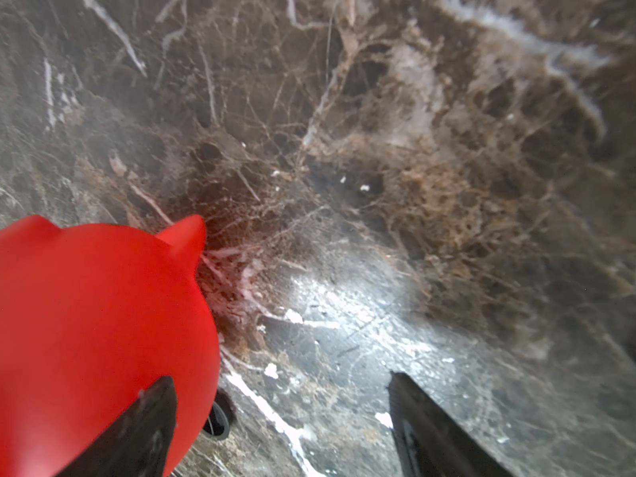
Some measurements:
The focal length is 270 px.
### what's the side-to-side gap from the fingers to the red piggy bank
left by 7.5 centimetres

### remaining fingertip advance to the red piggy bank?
0.8 centimetres

